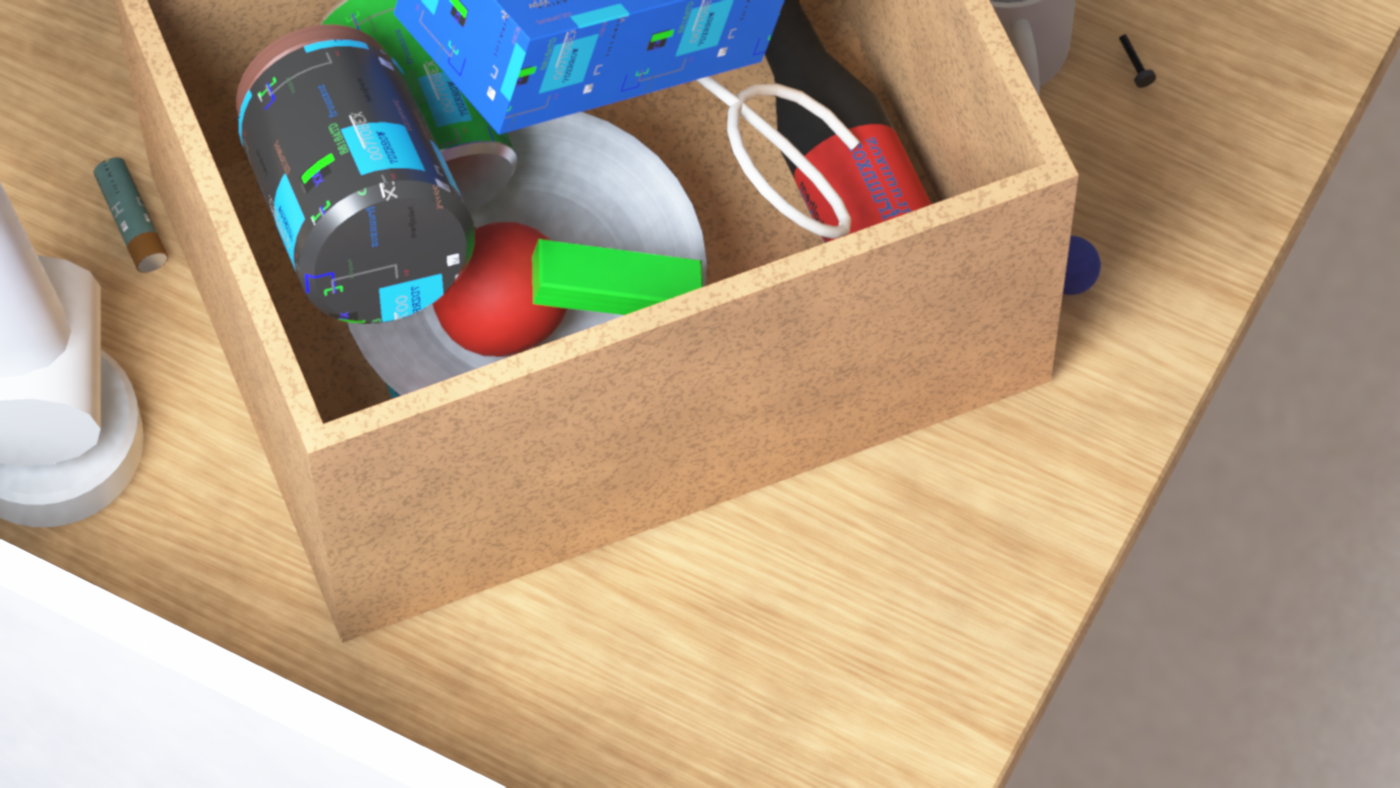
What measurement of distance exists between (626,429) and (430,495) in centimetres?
10.4

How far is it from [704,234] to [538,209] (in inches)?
4.38

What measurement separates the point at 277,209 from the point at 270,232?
9.85 inches

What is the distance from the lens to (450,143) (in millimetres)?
2358

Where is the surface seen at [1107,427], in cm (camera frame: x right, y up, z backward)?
(21.5, -1.8, -246.9)

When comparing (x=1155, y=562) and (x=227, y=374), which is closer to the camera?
(x=227, y=374)

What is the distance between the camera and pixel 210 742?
2.268 metres

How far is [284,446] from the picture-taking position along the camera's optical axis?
7.644 feet

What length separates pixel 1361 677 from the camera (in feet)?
10.620

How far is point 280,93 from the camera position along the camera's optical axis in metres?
2.292

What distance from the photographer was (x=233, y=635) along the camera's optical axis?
2417mm

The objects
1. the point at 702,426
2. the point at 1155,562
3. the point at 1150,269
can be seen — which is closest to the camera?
the point at 702,426

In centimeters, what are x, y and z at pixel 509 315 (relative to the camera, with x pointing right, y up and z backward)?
(-9.6, 4.0, -235.8)

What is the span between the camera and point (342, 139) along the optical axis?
225.4 cm

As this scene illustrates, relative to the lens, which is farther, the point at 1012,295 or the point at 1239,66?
the point at 1239,66

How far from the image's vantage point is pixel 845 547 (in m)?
2.438

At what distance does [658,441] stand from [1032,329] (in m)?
0.210
